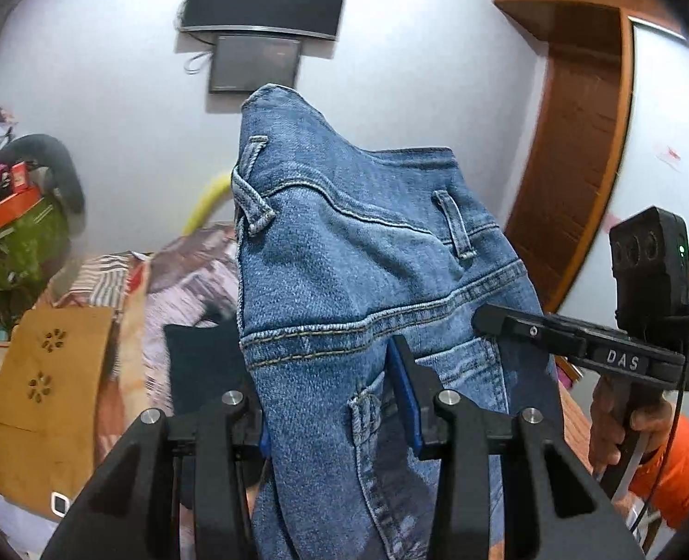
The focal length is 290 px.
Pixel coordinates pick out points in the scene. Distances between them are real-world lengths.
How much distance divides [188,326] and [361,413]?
0.476 meters

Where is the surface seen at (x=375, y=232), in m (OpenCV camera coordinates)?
(0.015, -0.022, 0.131)

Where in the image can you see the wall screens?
(257, 33)

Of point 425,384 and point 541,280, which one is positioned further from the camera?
point 541,280

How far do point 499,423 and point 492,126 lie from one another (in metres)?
2.235

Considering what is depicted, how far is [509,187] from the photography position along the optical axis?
2.072 m

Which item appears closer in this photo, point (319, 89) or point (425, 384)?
point (425, 384)

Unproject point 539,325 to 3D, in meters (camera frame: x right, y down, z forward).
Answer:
(0.106, 0.025, 0.127)

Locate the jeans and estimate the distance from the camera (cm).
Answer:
(364,261), 12.3 cm

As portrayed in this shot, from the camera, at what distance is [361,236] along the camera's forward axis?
0.411 ft

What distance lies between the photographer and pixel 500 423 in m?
0.065

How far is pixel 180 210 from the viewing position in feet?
4.107

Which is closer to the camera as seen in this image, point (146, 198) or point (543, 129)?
point (146, 198)

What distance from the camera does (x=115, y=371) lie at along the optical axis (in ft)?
1.436

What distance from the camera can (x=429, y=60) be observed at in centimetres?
124.0

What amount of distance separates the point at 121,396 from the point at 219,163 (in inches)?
46.16

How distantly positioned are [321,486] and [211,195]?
144.4 centimetres

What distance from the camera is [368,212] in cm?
13.4

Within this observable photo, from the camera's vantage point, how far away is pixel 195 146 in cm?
111.0
